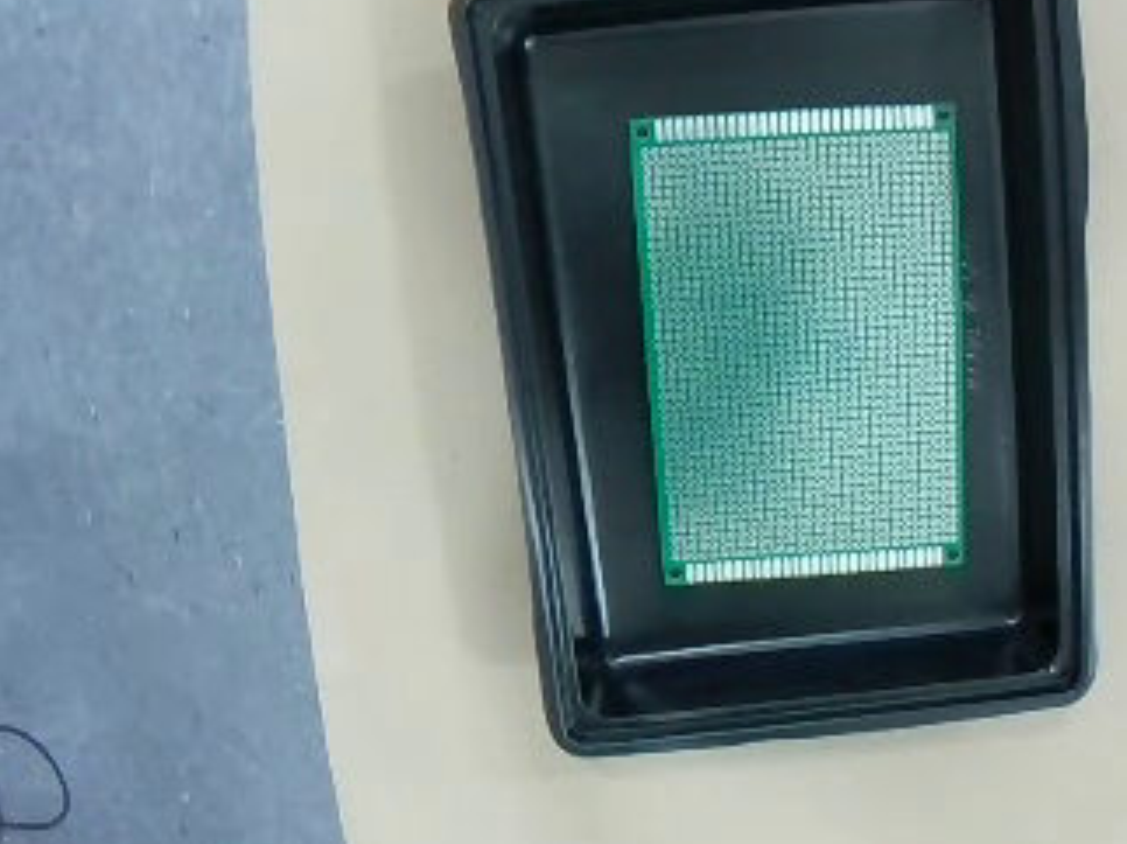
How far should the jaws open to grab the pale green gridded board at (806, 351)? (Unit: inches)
3.2 inches
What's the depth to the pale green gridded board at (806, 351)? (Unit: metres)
0.311 metres
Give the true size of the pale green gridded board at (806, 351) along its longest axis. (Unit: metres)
0.119 metres
